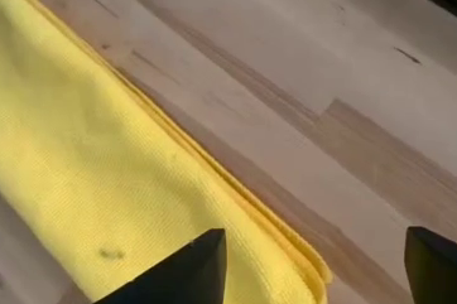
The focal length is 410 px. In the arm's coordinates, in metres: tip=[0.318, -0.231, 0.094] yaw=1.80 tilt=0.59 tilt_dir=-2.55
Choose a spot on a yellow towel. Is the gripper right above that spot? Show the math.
Yellow towel: pixel (112, 184)
Where the gripper would land: (349, 250)
Error right in the image ≈ -0.136 m
Error up in the image ≈ 0.038 m
Image right, in the arm's axes = (cos(yaw), sin(yaw)) = (cos(1.80), sin(1.80)) = (-0.227, 0.974)
Image up, in the arm's axes = (-sin(yaw), cos(yaw)) = (-0.974, -0.227)
Move = error right × image right + error up × image up = -0.136 × (-0.227, 0.974) + 0.038 × (-0.974, -0.227) = (-0.006, -0.141) m
New position = tip + move = (0.318, -0.231) + (-0.006, -0.141) = (0.312, -0.372) m
Length of the move = √((-0.006)² + (-0.141)²) = 0.141 m
Lined up (within 0.02 m)? 0.141 ≥ 0.02, so no
